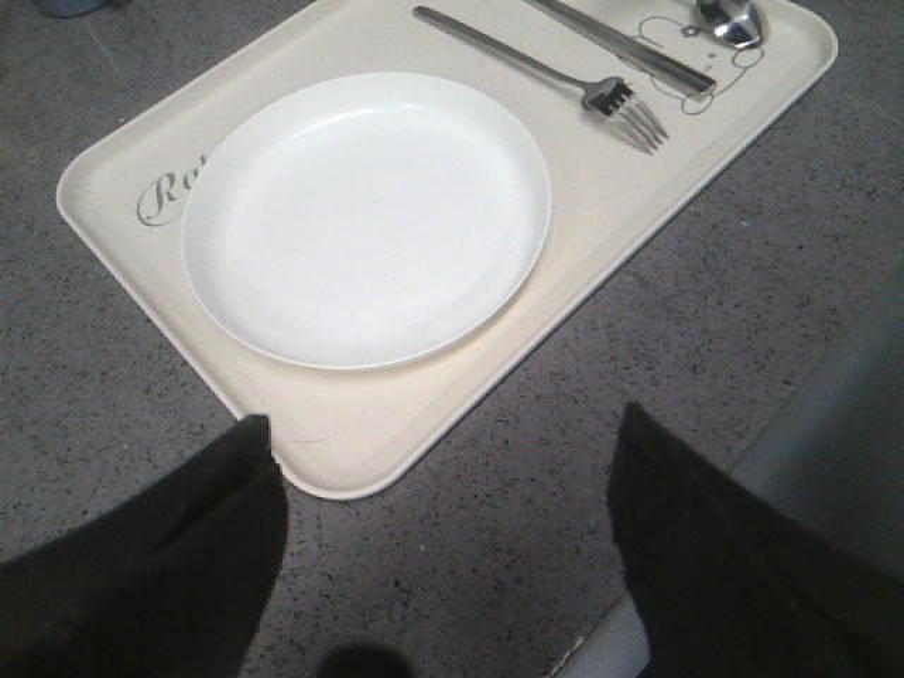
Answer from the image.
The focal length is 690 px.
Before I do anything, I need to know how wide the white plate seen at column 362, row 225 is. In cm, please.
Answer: 18.6 cm
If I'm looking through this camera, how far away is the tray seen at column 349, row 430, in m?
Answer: 0.305 m
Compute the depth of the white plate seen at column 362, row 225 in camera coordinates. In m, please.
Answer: 0.363 m
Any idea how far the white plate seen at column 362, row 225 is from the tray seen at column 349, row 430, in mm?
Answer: 113 mm
